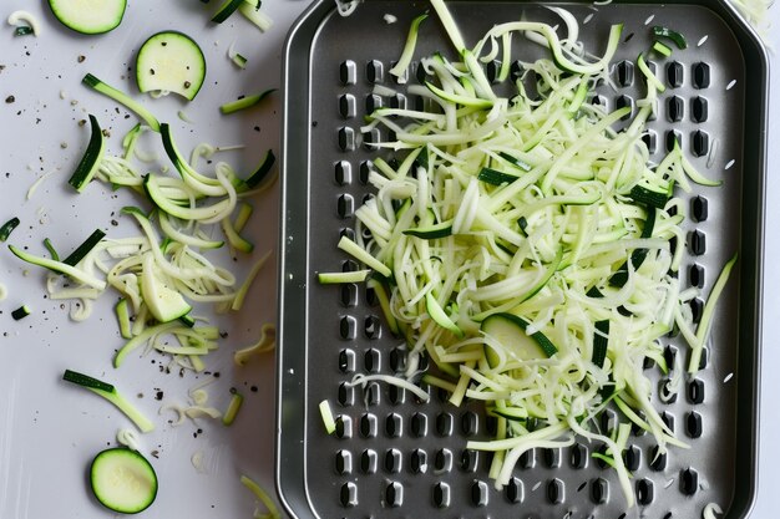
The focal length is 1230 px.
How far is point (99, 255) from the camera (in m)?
0.718
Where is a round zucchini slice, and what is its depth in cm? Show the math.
Position in the image: (171, 65)
Opposite edges: (137, 56), (204, 74)
Span in the image = sqrt((204 - 137)**2 + (74 - 56)**2) = 69 px
Actual span ~ 4.1 cm
Distance from the camera = focal length * actual span / span in the image = 1230 * 4.1 / 69 = 73.1 cm
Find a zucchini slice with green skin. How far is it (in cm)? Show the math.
Position in the image: (110, 397)
Opposite edges: (65, 370), (153, 427)
Span in the image = sqrt((153 - 65)**2 + (427 - 370)**2) = 105 px
Actual span ~ 6.1 cm
Distance from the camera = focal length * actual span / span in the image = 1230 * 6.1 / 105 = 71.5 cm
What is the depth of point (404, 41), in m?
0.699
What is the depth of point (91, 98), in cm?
72.5
